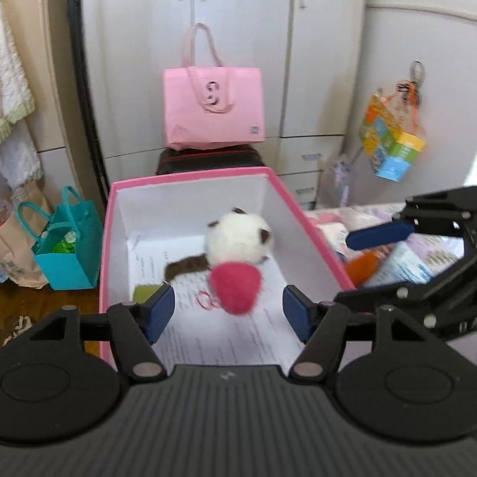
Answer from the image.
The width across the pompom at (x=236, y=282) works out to 5.3 cm.
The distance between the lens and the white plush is 31.6 cm.
